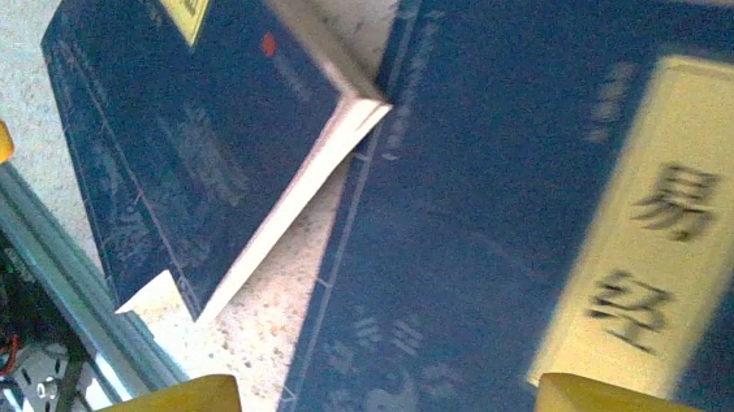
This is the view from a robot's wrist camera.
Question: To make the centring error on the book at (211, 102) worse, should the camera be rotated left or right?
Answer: Right

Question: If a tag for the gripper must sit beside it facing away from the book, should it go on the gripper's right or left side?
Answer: Right

